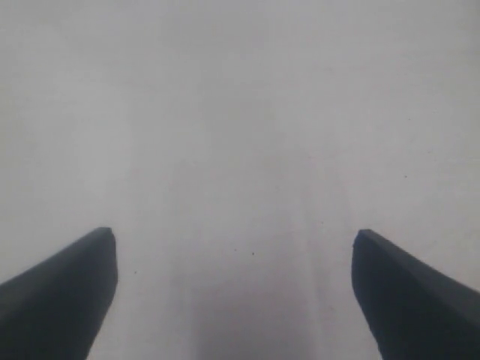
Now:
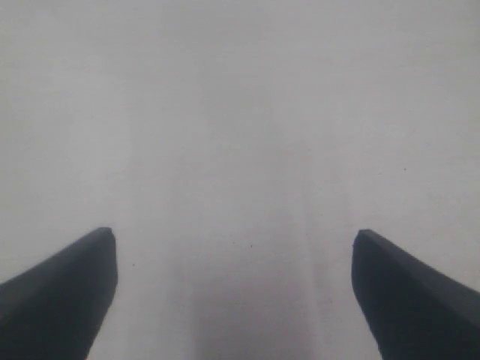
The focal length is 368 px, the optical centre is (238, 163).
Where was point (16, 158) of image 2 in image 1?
[17, 164]
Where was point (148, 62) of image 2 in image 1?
[148, 68]
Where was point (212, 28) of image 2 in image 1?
[212, 35]
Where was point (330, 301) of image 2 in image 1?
[330, 305]
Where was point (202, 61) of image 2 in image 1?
[202, 67]
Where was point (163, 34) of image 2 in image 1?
[164, 41]
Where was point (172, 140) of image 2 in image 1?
[173, 145]
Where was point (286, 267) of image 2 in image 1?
[286, 271]
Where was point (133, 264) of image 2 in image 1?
[134, 269]
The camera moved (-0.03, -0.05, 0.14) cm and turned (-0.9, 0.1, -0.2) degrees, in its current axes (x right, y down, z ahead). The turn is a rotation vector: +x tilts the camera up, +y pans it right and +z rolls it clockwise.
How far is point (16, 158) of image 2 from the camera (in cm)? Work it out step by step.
Same point in image 1: (17, 164)
Lens distortion: small
Corrected for the turn = (17, 164) rotated by (0.9, -0.1, 0.2) degrees = (16, 157)
Shift in y = 157 − 158 = -1 px, too small to triangulate
Depth ≈ 26.2 cm
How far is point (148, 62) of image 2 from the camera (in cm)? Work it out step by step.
Same point in image 1: (148, 68)
Lens distortion: small
Corrected for the turn = (148, 68) rotated by (0.9, -0.1, 0.2) degrees = (147, 61)
Shift in x = 147 − 148 = -1 px, too small to triangulate
Depth ≈ 28.5 cm
